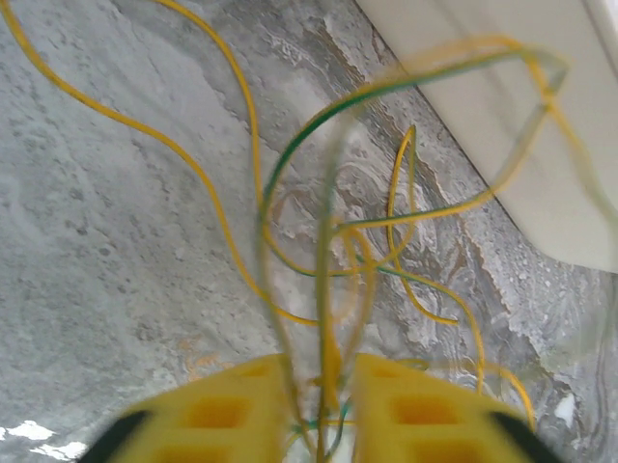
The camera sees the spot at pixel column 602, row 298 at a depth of 9.2 in.
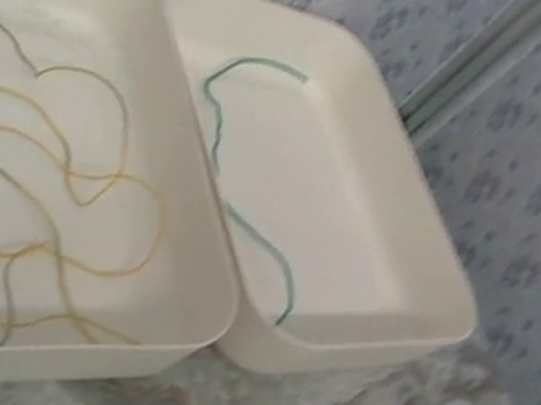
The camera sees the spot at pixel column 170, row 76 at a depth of 23.3 in.
